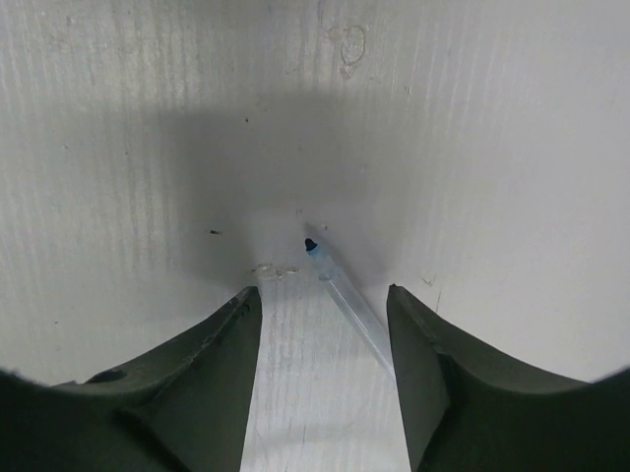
- Looking at this photo, what's the depth of the surface at (94,221) in cm?
- That's 14 cm.
- how far is the surface at (280,169) from the surface at (543,188) in real life
Give it in cm.
- The distance is about 10 cm.
- Find the distance between the surface at (94,221) and the surface at (449,244). Give it in cm.
- 12 cm
- dist the surface at (47,421) to the surface at (222,32) in cm?
- Estimated: 11 cm.
- which is nearer, the surface at (449,244) or the surface at (280,169)
- Looks like the surface at (280,169).
